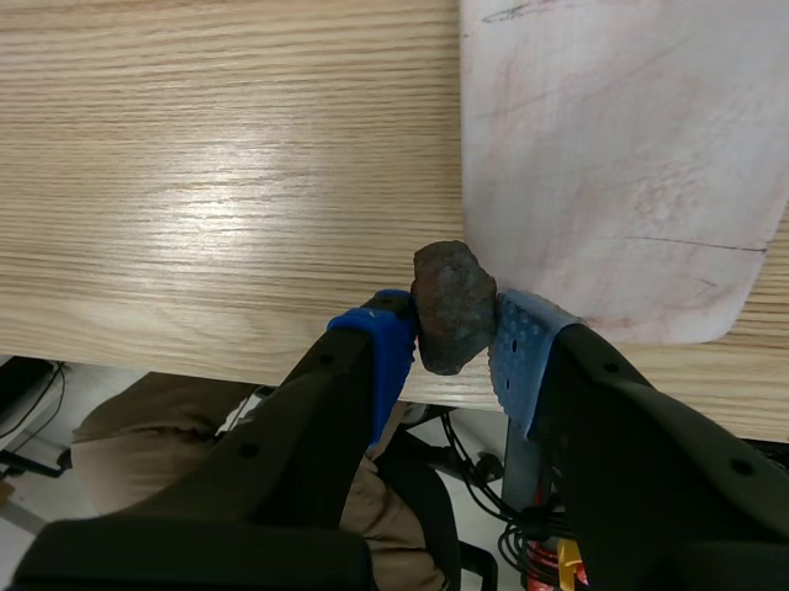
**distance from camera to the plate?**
94 millimetres

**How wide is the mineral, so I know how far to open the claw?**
22 millimetres

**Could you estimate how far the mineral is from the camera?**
126 millimetres

